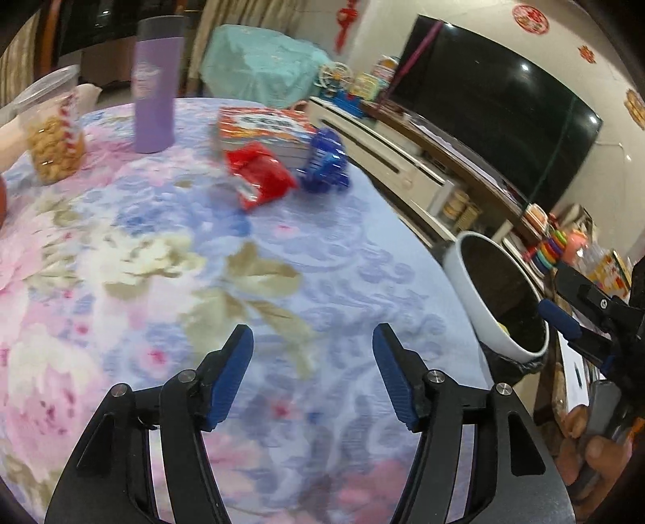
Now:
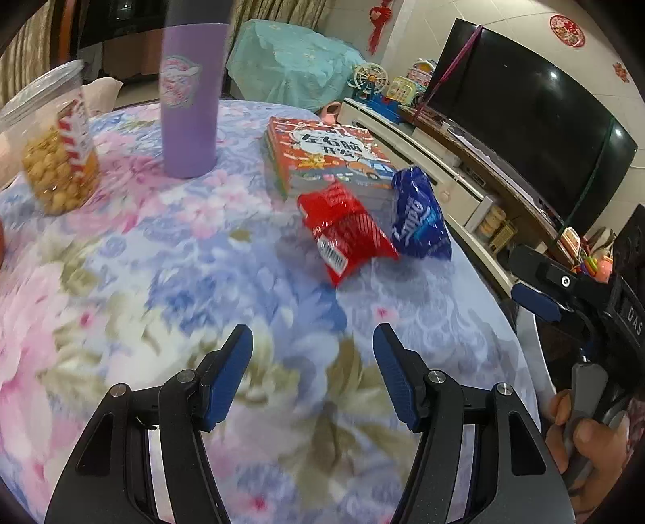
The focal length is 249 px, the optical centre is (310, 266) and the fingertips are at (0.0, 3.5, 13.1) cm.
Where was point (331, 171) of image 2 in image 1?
[258, 139]
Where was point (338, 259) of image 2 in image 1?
[250, 191]
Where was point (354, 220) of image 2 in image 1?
[260, 161]
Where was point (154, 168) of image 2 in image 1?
[127, 148]
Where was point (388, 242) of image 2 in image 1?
[292, 178]
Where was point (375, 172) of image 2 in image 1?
[299, 139]
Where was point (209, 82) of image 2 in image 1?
[168, 80]
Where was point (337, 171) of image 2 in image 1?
[264, 138]
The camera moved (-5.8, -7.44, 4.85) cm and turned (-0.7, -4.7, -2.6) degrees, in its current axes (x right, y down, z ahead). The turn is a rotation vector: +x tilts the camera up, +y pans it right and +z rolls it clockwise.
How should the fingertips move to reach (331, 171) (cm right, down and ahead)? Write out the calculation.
Match in image 1: (258, 139)
Lens distortion: too large to triangulate
Estimated depth ≈ 24.0 cm
Right of the camera ≈ 2.1 cm
Down from the camera ≈ -9.7 cm
Offset = (right, down, depth) - fingertips = (2.1, -9.7, 24.0) - (0.0, 3.5, 13.1) = (2.1, -13.2, 10.9) cm
Between the fingers? no
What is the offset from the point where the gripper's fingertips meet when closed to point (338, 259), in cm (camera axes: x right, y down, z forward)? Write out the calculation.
Match in image 1: (250, 191)
Lens distortion: too large to triangulate
Estimated depth ≈ 18.8 cm
Right of the camera = (x - centre x) · depth / focal length = (338 - 310) · 18.8 / 249 = 2.1 cm
Down from the camera = (y - centre y) · depth / focal length = (259 - 266) · 18.8 / 249 = -0.5 cm
Offset = (right, down, depth) - fingertips = (2.1, -0.5, 18.8) - (0.0, 3.5, 13.1) = (2.1, -4.0, 5.7) cm
Between the fingers? no
